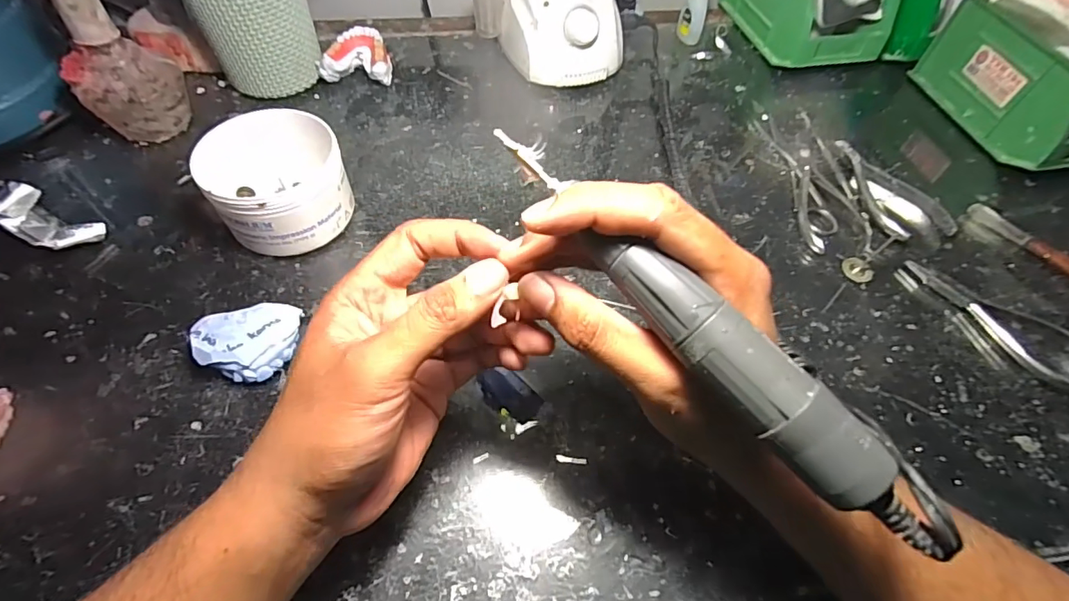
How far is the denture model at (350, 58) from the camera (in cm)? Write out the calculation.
Endpoints: (316, 64), (392, 64)
Physical size ≈ 7.3 cm
Size in pixels = 392 - 316 = 76 px
Focal length ≈ 500 px
Depth = focal length × physical size / size in pixels = 500 × 7.3 / 76 = 48.0 cm
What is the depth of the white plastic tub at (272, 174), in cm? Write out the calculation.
Endpoints: (191, 178), (349, 179)
Physical size ≈ 11.3 cm
Size in pixels = √((349 - 191)² + (179 - 178)²) = 158 px
Depth = focal length × physical size / size in pixels = 500 × 11.3 / 158 = 35.8 cm
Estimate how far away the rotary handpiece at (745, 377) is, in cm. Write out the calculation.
Endpoints: (616, 236), (949, 561)
Physical size ≈ 15.5 cm
Size in pixels = √((949 - 616)² + (561 - 236)²) = 465 px
Depth = focal length × physical size / size in pixels = 500 × 15.5 / 465 = 16.7 cm
